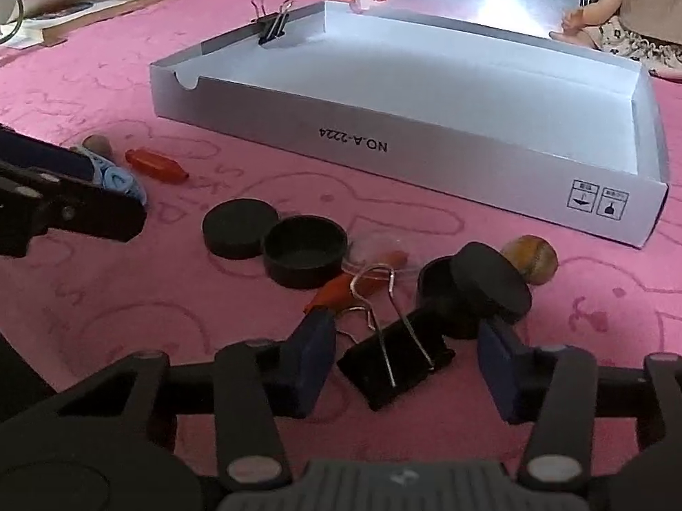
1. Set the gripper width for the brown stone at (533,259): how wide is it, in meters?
0.021 m
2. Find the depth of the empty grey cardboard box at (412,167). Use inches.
9.9 in
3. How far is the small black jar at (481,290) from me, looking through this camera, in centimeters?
17.3 cm
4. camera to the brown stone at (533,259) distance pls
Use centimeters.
19.5 cm
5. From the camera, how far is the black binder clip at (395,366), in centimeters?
15.7 cm
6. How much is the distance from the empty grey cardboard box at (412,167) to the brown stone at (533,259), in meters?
0.083 m
